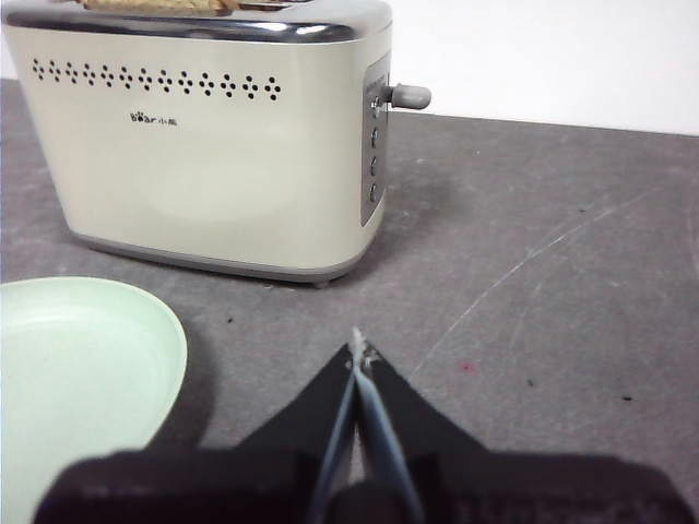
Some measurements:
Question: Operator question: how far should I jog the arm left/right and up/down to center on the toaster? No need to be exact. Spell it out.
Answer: Nine centimetres left, three centimetres up

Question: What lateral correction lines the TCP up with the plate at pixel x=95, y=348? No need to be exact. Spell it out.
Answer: Sixteen centimetres left

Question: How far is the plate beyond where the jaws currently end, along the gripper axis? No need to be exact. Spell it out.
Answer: Fourteen centimetres

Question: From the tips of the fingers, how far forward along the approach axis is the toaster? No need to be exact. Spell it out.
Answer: Twenty centimetres

